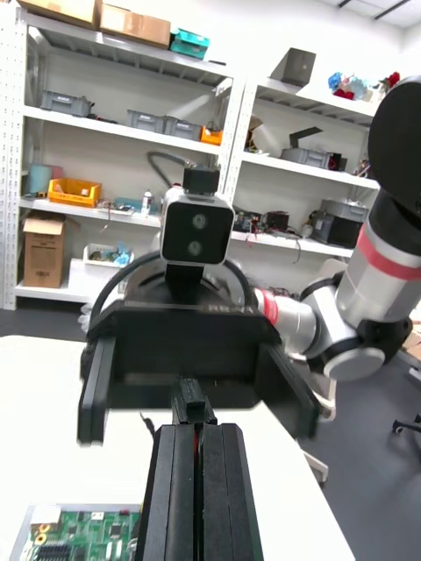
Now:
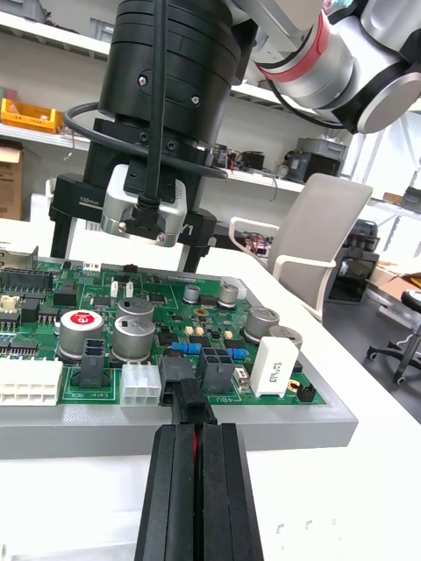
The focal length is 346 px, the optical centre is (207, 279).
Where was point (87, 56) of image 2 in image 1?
[124, 138]
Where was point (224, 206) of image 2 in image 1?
[249, 264]
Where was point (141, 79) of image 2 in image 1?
hidden
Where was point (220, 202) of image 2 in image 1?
[246, 261]
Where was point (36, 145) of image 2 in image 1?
[77, 216]
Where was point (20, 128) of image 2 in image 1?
[64, 204]
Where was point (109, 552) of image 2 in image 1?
out of view
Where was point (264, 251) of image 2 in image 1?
hidden
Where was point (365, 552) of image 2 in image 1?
out of view
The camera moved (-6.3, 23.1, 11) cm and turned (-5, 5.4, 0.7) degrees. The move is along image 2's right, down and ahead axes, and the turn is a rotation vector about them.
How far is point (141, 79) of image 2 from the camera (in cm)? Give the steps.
In image 1: hidden, so can't triangulate
Depth ≈ 19.8 cm
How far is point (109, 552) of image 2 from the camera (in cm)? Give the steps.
In image 1: out of view, so can't triangulate
Depth ≈ 14.0 cm
